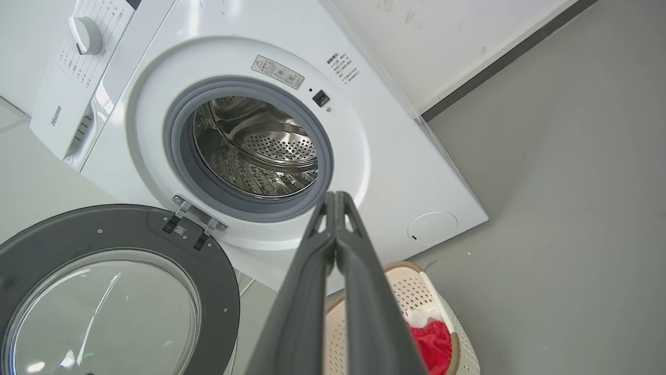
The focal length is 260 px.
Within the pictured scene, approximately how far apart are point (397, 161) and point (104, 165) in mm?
607

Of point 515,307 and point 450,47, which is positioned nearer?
point 515,307

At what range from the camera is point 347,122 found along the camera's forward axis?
46.6 centimetres

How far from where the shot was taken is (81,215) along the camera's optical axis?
1.535 feet

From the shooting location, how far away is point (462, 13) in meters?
0.826

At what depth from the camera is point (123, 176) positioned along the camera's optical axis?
0.552 metres

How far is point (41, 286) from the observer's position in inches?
16.09

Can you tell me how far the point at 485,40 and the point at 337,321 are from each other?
1.002 m

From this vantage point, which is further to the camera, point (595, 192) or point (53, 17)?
point (595, 192)

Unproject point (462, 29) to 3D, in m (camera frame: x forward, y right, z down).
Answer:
(0.853, 0.448, -0.526)

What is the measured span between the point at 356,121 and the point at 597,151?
1.739ft

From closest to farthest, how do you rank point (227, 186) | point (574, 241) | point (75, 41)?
point (75, 41) < point (574, 241) < point (227, 186)

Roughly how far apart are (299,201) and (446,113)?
730mm

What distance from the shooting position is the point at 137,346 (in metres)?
0.470

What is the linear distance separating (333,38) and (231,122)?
624 millimetres

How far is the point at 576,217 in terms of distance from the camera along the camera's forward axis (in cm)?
48.4

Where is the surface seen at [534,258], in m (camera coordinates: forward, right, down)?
(0.496, 0.404, 0.144)

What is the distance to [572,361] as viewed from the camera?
0.370 meters

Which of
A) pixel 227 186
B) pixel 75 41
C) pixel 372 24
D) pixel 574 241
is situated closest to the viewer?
pixel 75 41

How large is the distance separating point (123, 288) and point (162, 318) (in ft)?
0.311

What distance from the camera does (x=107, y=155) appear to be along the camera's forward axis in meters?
0.522

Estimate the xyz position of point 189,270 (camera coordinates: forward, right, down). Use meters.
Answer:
(0.556, -0.304, 0.185)

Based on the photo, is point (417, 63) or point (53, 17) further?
point (417, 63)
